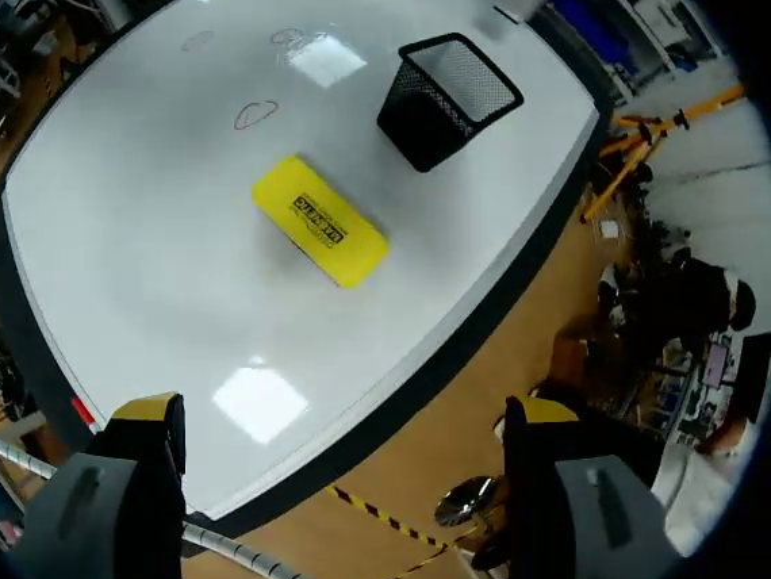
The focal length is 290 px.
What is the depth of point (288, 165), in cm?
21.0
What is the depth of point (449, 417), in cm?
106.9
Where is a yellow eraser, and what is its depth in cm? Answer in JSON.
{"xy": [298, 199], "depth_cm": 20.7}
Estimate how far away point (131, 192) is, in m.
0.211
